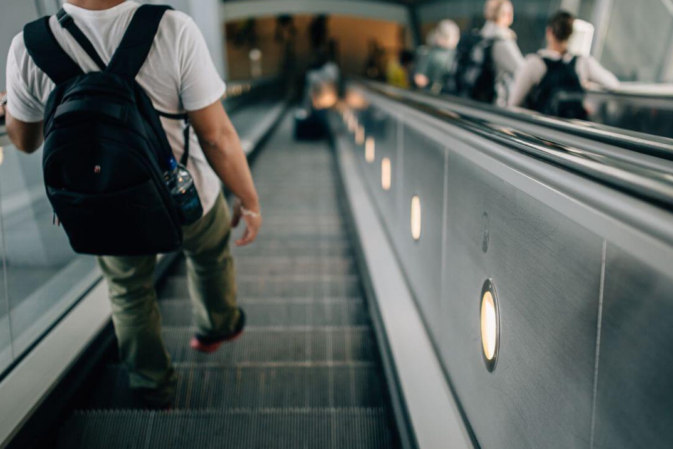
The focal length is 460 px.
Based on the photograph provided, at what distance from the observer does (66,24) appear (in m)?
1.40

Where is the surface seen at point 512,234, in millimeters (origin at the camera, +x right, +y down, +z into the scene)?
(466, 28, 1226)

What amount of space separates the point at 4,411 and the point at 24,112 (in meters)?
1.09

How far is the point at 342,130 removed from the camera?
9.11 metres

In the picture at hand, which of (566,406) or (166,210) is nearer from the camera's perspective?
(566,406)

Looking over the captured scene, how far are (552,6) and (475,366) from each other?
10572mm

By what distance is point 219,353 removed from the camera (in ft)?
8.26

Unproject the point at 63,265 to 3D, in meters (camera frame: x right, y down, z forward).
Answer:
(-1.51, 0.23, 2.52)

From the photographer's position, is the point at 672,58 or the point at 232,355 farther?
the point at 672,58

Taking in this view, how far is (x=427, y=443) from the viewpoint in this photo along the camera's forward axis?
1.62 m

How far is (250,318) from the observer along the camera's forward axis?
2.91m

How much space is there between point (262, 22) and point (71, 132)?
3465 centimetres

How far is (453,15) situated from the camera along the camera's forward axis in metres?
18.3

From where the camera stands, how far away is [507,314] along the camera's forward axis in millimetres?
1282

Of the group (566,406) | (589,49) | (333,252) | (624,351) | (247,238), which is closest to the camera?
(624,351)

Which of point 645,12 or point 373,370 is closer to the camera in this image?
point 373,370

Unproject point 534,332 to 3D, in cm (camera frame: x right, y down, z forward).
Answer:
(47, 26, 111)

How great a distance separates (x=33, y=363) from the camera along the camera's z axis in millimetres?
1916

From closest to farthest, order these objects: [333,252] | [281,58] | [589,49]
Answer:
[333,252] → [589,49] → [281,58]

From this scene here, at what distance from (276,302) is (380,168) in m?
1.63

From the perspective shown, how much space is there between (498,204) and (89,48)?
132 centimetres

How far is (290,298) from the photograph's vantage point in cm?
322

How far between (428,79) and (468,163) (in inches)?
189
